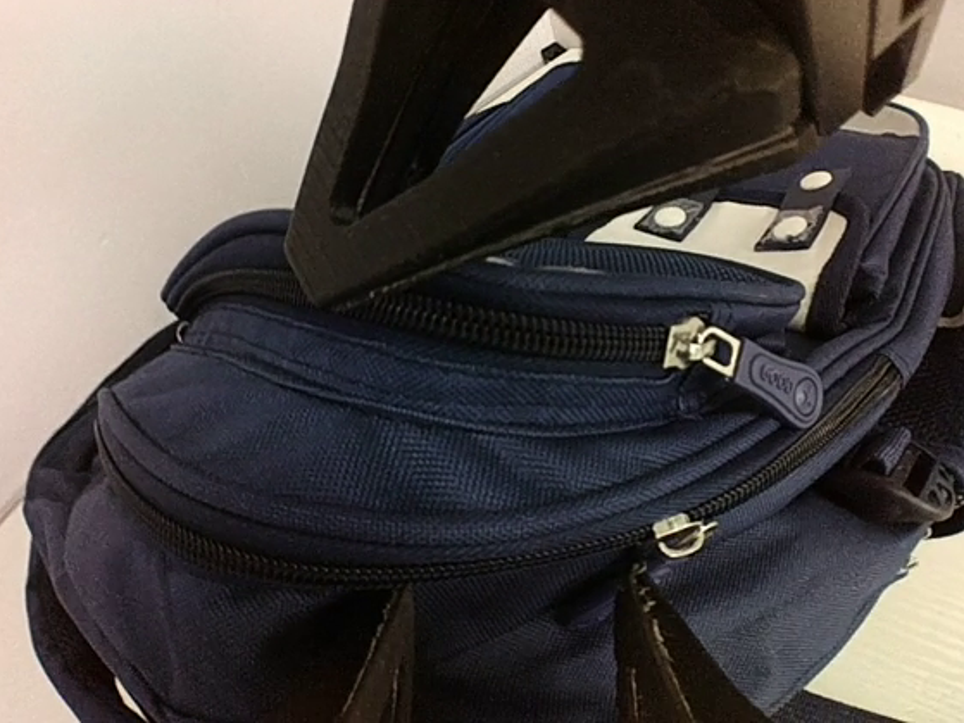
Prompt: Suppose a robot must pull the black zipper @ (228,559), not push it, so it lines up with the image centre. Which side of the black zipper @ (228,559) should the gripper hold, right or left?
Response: right

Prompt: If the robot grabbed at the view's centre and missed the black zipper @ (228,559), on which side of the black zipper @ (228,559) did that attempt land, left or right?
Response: right

